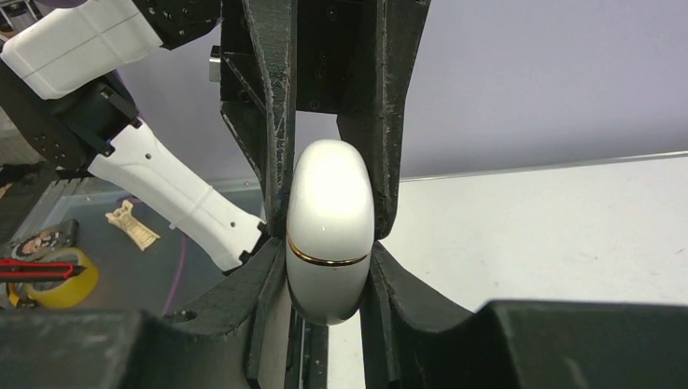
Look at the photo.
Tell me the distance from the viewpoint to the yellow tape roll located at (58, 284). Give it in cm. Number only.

62.5

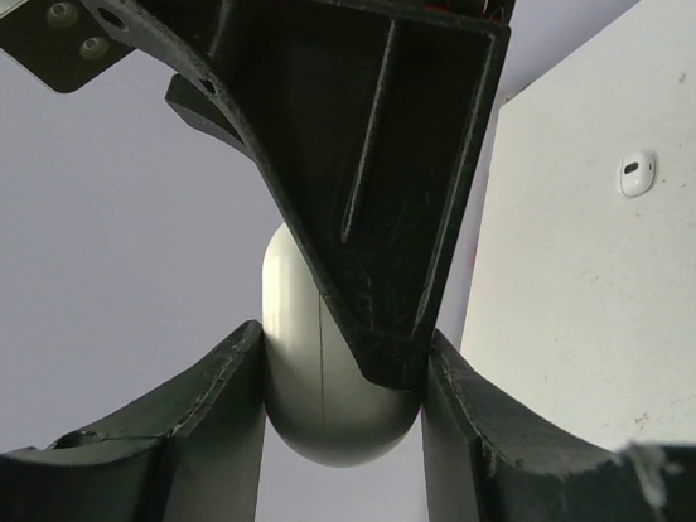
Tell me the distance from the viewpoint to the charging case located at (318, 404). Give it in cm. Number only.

12.3

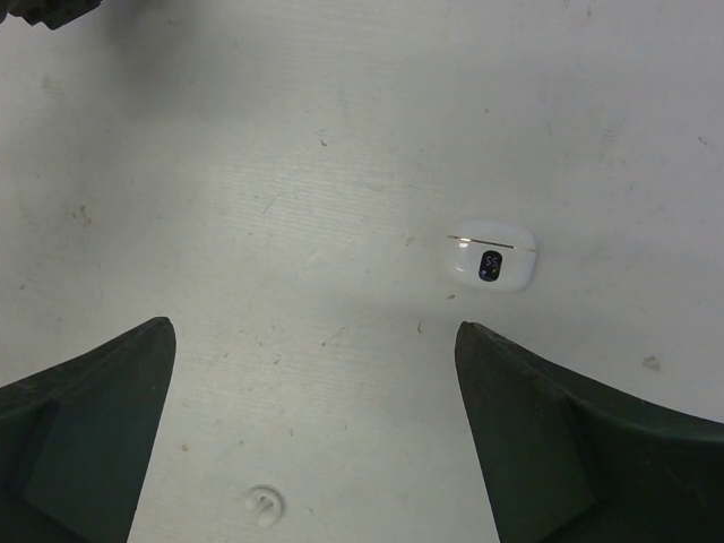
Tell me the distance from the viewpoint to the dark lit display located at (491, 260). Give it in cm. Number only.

30.4

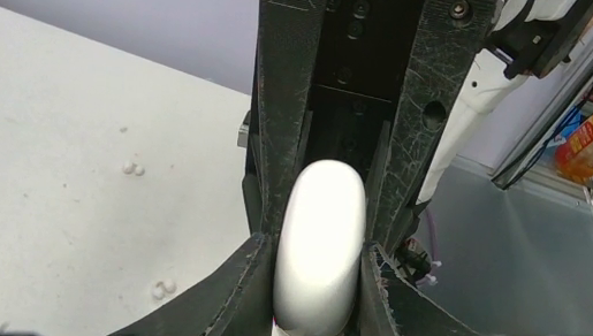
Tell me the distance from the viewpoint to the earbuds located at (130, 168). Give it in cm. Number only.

71.8

